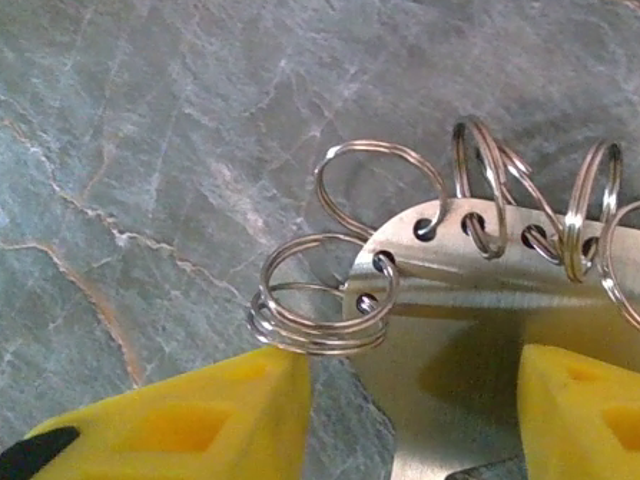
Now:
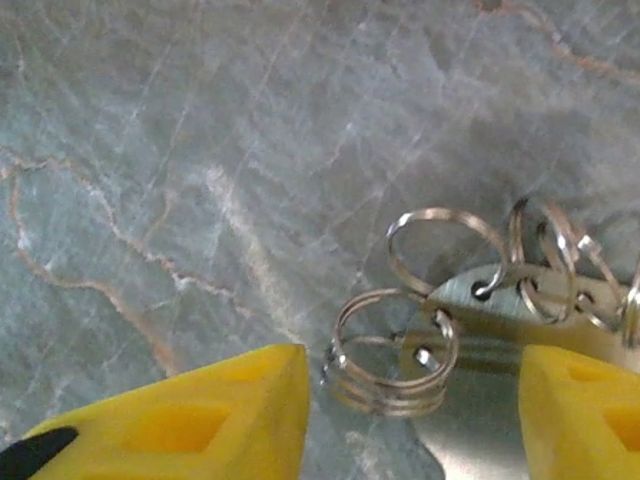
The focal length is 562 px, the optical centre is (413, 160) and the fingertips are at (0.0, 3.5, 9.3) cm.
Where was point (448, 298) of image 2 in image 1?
[390, 241]
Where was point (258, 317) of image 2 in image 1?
[199, 270]
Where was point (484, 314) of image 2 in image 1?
[427, 254]
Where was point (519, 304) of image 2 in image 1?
[463, 242]
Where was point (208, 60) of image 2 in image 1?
[138, 4]
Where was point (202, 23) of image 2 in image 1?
out of view
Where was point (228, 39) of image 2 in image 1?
out of view
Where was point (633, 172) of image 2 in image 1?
[587, 93]
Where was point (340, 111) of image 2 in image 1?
[273, 47]
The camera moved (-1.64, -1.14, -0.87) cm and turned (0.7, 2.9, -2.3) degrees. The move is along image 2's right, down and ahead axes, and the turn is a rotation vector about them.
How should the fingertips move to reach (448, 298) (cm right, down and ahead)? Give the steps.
Same point in image 1: (390, 241)
Lens distortion: small
With the camera's turn undone = (390, 241) rotated by (-0.7, -2.9, 2.3) degrees = (358, 247)
Shift in x = 358 - 448 = -90 px
Pixels from centre = 358 - 413 = -55 px
Depth = (focal length · move right - pixels from centre · move ahead) / shift = (562 · (-1.64) - (-55) · (-0.87)) / (-90) = (-921.68 - 47.85) / (-90) = -969.53 / (-90) = 10.8 cm
Right of the camera = (x - centre x) · depth / focal length = (448 - 413) · 10.8 / 562 = 0.7 cm
Down from the camera = (y - centre y) · depth / focal length = (298 - 160) · 10.8 / 562 = 2.7 cm
Offset = (right, down, depth) - fingertips = (0.7, 2.7, 10.8) - (0.0, 3.5, 9.3) = (0.7, -0.8, 1.5) cm
Between the fingers? no
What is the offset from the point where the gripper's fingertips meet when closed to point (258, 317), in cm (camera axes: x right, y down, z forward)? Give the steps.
Same point in image 1: (199, 270)
Lens distortion: small
With the camera's turn undone = (199, 270) rotated by (-0.7, -2.9, 2.3) degrees = (161, 270)
Shift in x = 161 - 258 = -97 px
Pixels from centre = 161 - 413 = -252 px
Depth = (focal length · move right - pixels from centre · move ahead) / shift = (562 · (-1.64) - (-252) · (-0.87)) / (-97) = (-921.68 - 219.24) / (-97) = -1140.92 / (-97) = 11.8 cm
Right of the camera = (x - centre x) · depth / focal length = (258 - 413) · 11.8 / 562 = -3.3 cm
Down from the camera = (y - centre y) · depth / focal length = (317 - 160) · 11.8 / 562 = 3.3 cm
Offset = (right, down, depth) - fingertips = (-3.3, 3.3, 11.8) - (0.0, 3.5, 9.3) = (-3.3, -0.2, 2.5) cm
Between the fingers? no
